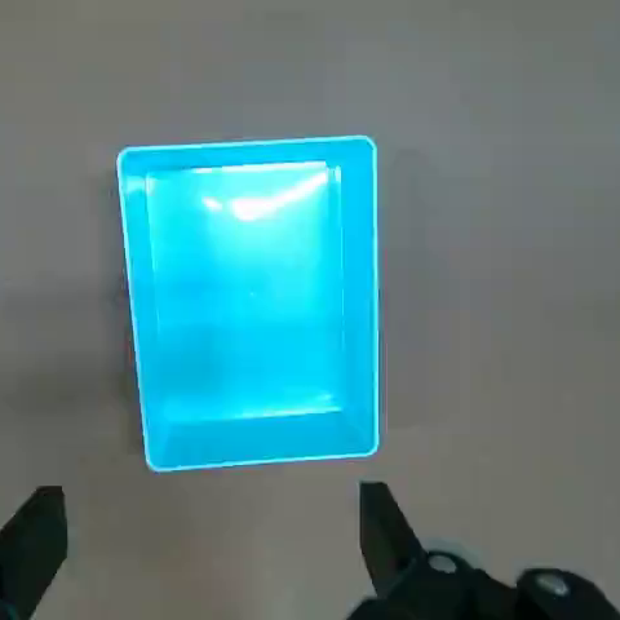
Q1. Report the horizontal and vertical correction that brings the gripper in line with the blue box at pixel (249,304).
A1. Right 13 mm, up 14 mm.

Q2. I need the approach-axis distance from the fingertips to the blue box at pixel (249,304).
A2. 430 mm.

